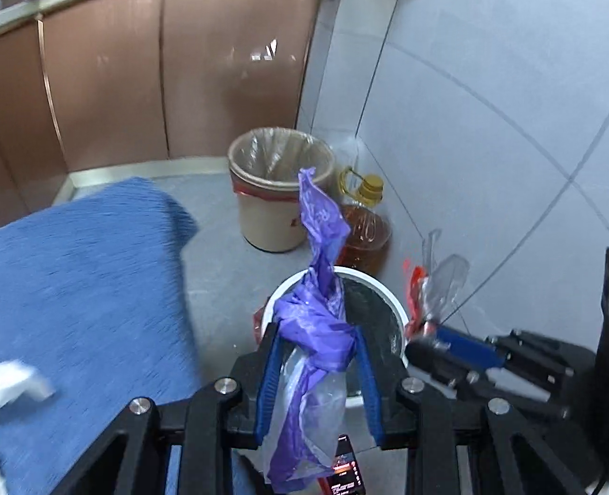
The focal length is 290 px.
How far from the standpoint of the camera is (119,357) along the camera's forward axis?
177 millimetres

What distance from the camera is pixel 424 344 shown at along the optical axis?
147mm

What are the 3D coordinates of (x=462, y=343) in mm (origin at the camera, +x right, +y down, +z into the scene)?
(95, 58, 149)

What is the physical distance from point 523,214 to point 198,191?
96.5 centimetres

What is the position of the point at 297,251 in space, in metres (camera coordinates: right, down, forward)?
(-0.020, 0.011, 0.871)

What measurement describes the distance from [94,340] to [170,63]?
0.83 meters

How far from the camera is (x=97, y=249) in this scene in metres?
0.23

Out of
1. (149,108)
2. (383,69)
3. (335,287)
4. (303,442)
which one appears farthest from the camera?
(149,108)

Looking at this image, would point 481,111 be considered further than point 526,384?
Yes

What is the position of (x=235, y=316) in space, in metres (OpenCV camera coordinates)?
(-0.175, 0.174, 0.708)

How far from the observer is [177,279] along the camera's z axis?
0.798 ft

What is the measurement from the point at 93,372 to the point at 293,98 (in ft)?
3.05

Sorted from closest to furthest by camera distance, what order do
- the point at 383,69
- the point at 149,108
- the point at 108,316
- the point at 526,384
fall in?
1. the point at 108,316
2. the point at 526,384
3. the point at 383,69
4. the point at 149,108

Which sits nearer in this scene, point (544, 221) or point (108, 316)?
point (108, 316)

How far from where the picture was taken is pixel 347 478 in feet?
1.53

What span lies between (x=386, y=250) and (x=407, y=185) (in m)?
0.18

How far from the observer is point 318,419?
98 mm

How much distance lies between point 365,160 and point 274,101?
373 mm

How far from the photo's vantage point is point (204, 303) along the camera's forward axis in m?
0.72

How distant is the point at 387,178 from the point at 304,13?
553 mm

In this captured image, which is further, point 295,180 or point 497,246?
point 295,180

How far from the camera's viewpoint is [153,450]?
54mm

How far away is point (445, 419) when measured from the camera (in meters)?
0.06
